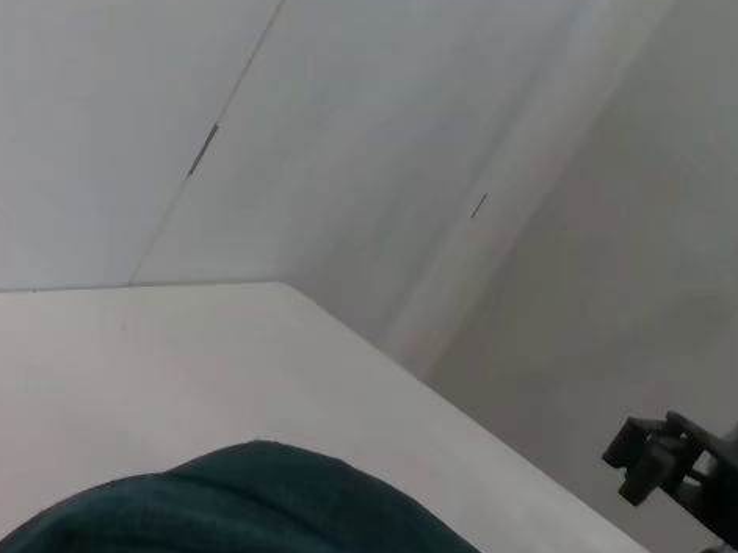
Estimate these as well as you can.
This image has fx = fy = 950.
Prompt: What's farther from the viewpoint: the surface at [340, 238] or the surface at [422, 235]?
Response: the surface at [422, 235]

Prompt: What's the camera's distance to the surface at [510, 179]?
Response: approx. 146.3 cm

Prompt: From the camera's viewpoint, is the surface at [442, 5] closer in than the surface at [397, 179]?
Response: yes

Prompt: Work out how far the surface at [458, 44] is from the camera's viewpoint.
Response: approx. 98.1 cm

